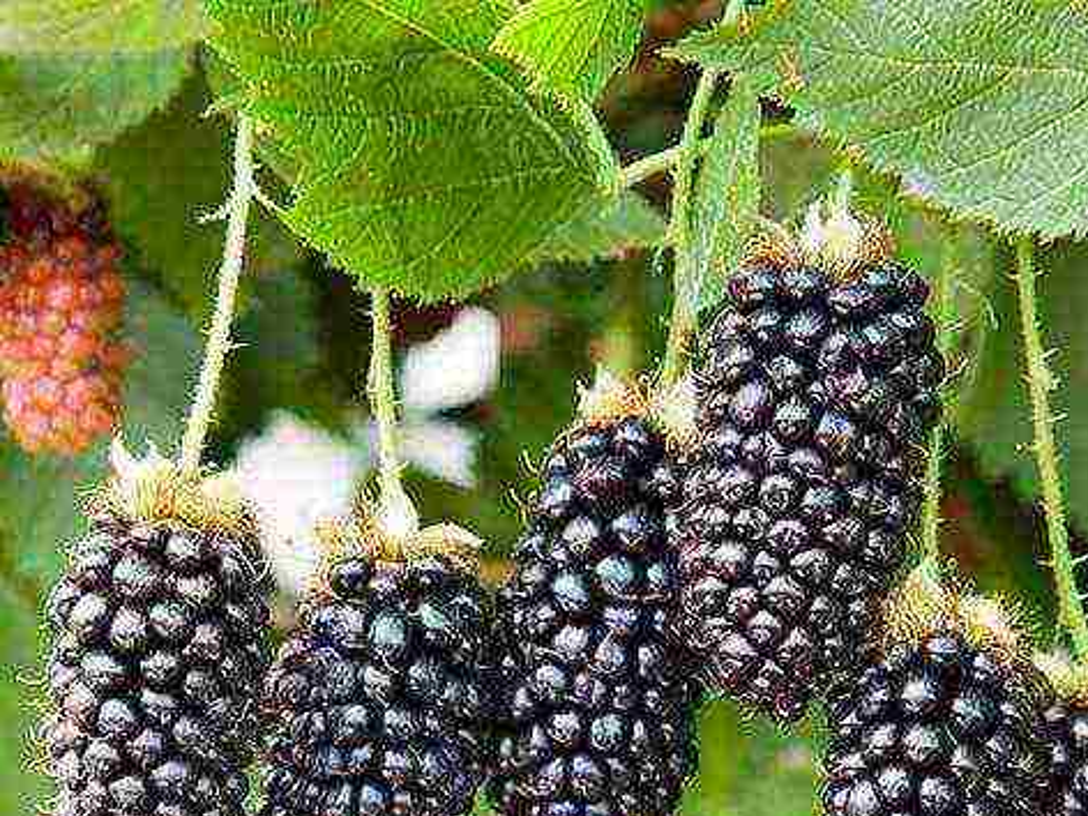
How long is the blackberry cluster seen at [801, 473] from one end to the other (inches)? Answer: 1.3 in.
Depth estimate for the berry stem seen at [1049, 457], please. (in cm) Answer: 32.4 cm.
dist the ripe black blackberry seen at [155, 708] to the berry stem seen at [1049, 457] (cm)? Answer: 8.0 cm.
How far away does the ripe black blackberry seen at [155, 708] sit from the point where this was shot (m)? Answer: 0.303 m.
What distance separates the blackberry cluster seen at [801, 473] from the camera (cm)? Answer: 29.5 cm.
